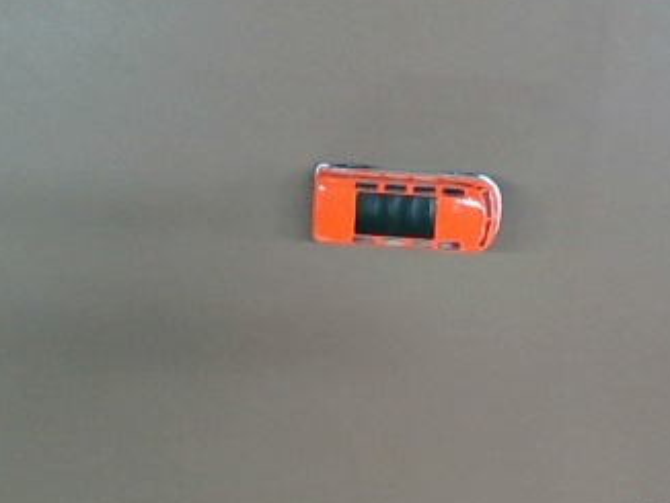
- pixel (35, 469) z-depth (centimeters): 63.0
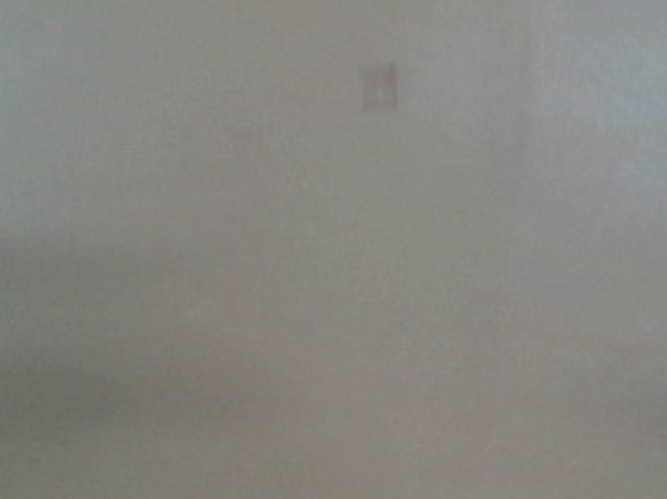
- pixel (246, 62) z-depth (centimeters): 53.0
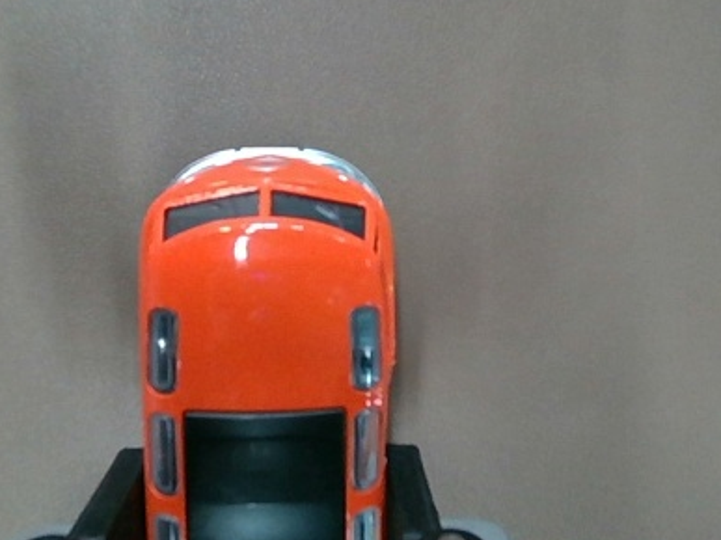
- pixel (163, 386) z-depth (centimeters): 12.1
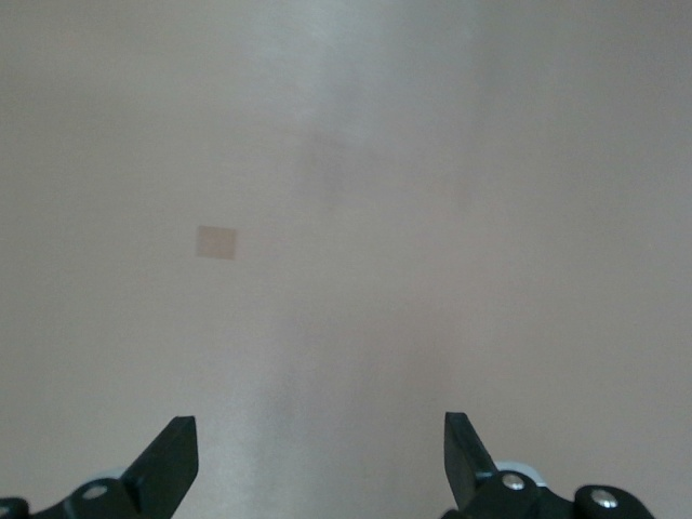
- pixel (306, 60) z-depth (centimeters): 31.0
